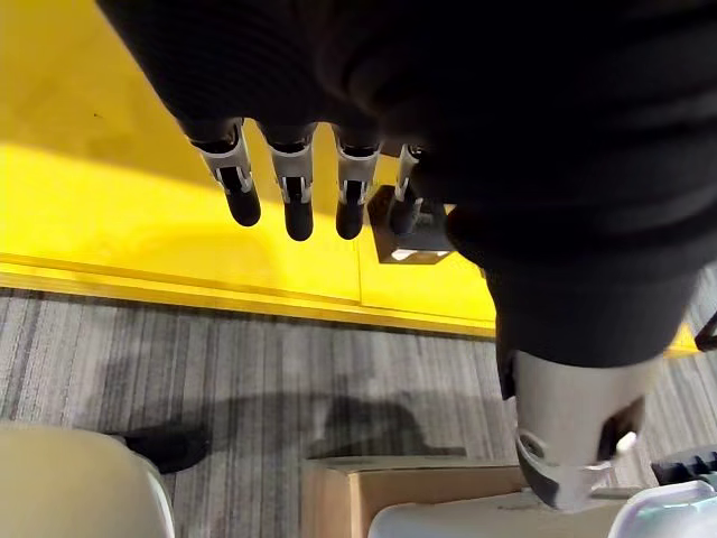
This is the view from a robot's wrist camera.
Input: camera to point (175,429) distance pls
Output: 49.1 centimetres.
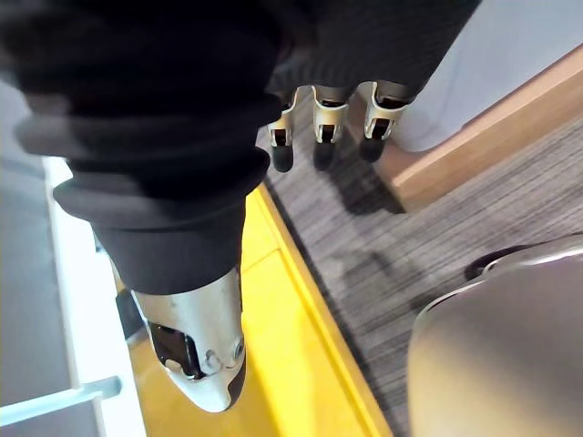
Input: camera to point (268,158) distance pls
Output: 6.9 centimetres.
